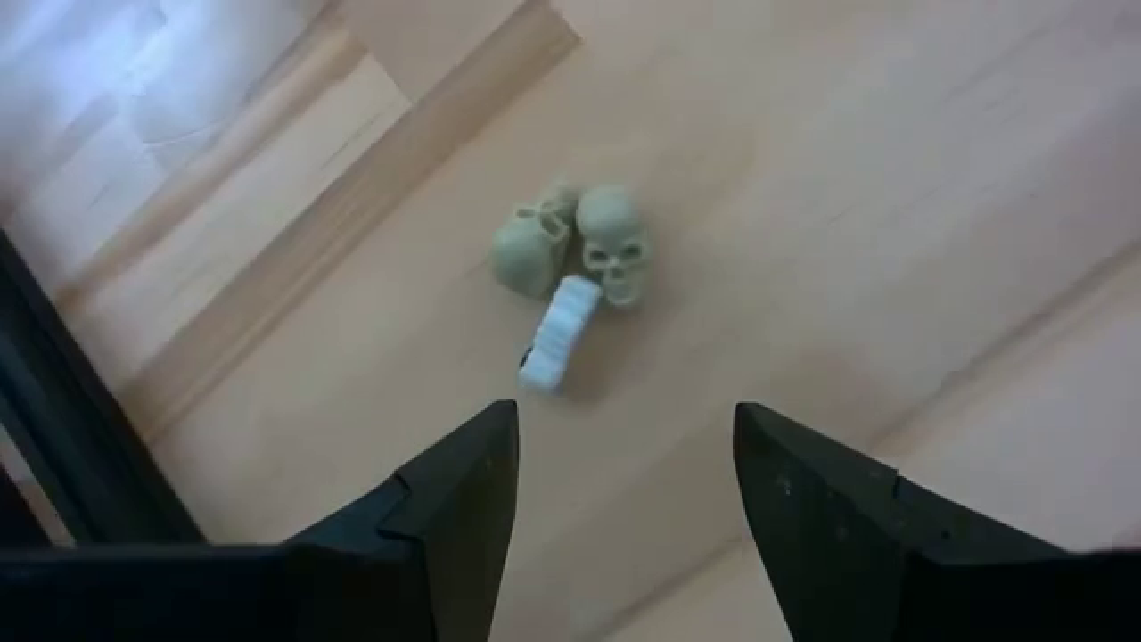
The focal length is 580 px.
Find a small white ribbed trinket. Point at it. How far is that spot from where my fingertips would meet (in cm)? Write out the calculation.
Where the fingertips would meet: at (629, 427), depth ≈ 11.0 cm
Small white ribbed trinket: at (562, 334), depth ≈ 16.3 cm
Forward = object depth - fingertip depth = 16.3 - 11.0 = 5.3 cm
Right of the fingertips ≈ -1.4 cm
Down from the fingertips ≈ -1.7 cm
Total distance = √(forward² + right² + down²) = √(5.3² + (-1.4)² + (-1.7)²) = 5.7 cm
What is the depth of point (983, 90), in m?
0.156
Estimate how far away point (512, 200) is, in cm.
17.9
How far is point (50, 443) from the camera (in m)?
0.187
